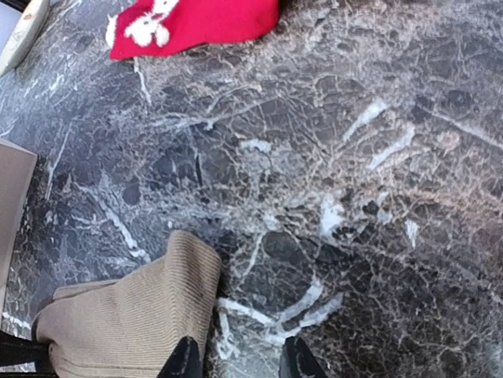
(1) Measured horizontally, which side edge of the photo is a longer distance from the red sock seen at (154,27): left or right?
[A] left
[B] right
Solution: [B]
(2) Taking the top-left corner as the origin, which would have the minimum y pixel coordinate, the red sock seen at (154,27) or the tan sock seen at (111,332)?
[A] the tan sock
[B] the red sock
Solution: [B]
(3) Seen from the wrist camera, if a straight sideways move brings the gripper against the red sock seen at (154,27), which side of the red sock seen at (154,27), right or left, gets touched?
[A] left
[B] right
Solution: [B]
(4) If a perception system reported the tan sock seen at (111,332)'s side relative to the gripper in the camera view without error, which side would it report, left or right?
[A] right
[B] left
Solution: [B]
